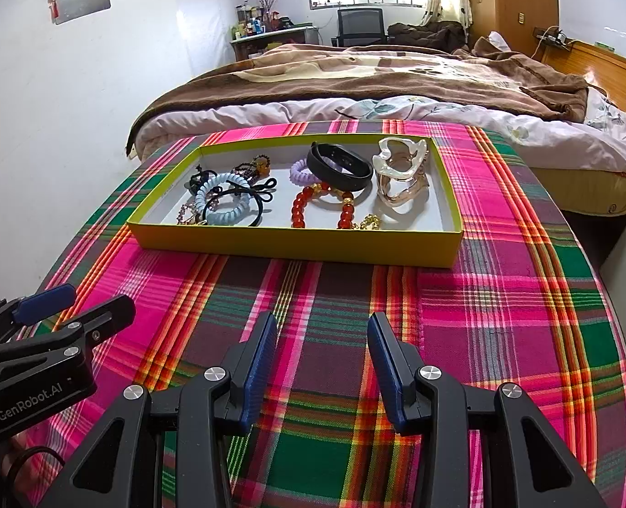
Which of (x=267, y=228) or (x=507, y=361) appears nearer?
(x=507, y=361)

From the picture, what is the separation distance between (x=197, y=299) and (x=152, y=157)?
36.6 centimetres

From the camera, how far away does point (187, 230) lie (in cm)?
20.1

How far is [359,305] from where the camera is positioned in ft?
0.563

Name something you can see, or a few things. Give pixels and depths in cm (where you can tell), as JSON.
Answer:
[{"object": "lilac spiral hair tie", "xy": [300, 174]}, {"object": "red bead bracelet", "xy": [322, 208]}, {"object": "bed", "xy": [368, 81], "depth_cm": 74.1}, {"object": "black wristband", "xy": [340, 165]}]

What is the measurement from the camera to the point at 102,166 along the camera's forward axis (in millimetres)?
1134

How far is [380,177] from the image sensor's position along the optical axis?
21.5cm

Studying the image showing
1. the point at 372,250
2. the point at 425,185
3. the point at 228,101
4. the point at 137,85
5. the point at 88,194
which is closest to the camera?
the point at 372,250

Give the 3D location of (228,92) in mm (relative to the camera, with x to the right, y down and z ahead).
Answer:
(-275, -520, 768)

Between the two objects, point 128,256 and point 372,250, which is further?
point 128,256

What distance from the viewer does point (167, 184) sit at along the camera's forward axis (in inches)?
10.73

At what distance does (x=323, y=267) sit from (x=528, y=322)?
0.488ft

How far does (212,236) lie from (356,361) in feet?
0.439

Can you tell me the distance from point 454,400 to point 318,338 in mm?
104

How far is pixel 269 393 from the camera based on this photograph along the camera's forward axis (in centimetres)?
13.9

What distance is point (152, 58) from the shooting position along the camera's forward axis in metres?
1.241

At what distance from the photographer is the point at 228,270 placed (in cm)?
20.7

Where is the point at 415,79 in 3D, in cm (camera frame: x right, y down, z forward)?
(34.1, -58.8, 76.7)
